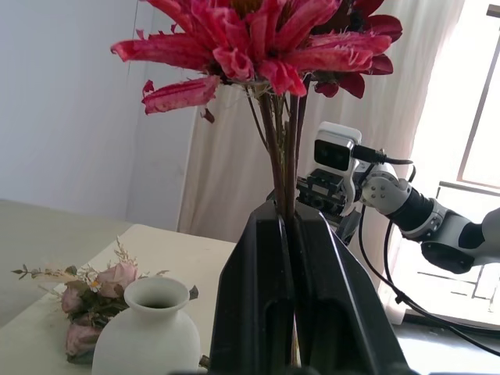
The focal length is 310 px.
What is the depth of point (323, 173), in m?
0.341
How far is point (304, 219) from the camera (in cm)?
7.7
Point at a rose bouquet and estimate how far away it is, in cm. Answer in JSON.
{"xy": [92, 298], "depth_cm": 33.0}
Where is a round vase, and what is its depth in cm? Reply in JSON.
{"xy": [151, 339], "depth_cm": 21.1}
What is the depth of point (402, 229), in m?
0.401
